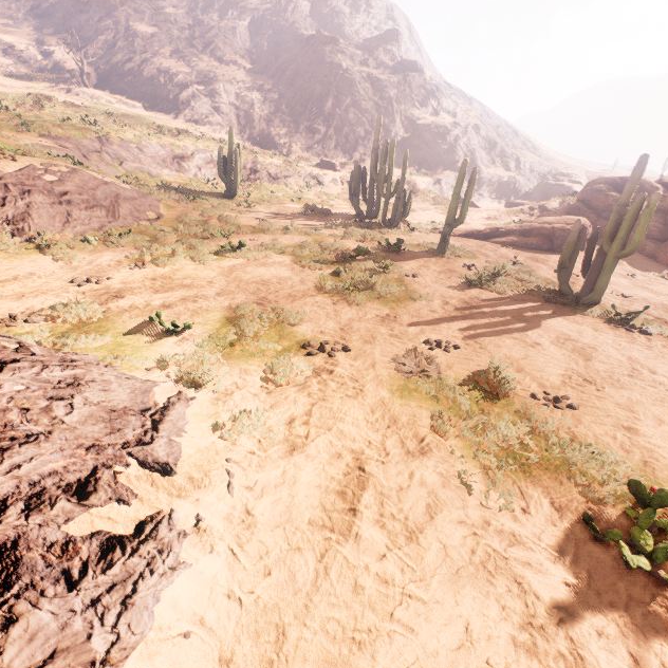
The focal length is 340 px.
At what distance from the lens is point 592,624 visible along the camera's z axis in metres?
2.64

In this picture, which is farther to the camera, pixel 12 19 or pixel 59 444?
pixel 12 19

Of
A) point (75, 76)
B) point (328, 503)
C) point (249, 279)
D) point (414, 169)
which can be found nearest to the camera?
point (328, 503)

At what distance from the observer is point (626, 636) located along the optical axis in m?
2.60

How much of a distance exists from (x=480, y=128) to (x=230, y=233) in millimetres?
51011

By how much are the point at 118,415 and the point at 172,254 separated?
8.56 meters

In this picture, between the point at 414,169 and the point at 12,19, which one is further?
the point at 12,19

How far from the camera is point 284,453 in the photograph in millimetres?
3836

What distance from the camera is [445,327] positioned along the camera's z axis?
7593 mm

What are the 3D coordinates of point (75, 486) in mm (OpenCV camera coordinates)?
(-1886, 1116, 2474)

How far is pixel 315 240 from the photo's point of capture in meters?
14.1

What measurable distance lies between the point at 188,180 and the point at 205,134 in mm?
19512

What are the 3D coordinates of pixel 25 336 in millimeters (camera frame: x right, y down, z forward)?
(-5014, 44, 5526)

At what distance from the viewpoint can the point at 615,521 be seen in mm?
3485

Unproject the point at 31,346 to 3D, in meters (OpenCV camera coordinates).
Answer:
(-3.22, 0.13, 3.62)

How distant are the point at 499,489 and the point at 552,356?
4169 mm

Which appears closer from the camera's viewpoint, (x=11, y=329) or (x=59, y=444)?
(x=59, y=444)

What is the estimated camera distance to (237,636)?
2.26m

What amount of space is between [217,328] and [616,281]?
14.0 meters

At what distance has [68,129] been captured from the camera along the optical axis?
21.3m

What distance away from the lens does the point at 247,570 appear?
103 inches

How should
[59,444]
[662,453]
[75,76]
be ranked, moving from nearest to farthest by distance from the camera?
[59,444], [662,453], [75,76]

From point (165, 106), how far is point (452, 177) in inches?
1573
